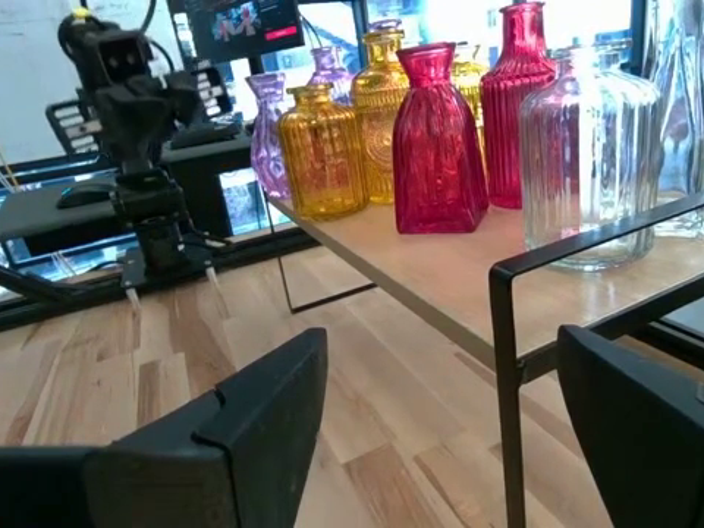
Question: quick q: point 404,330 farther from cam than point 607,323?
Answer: yes

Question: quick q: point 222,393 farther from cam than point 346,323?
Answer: no

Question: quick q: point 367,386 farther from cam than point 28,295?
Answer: no

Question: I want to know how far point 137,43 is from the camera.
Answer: 21.0 in

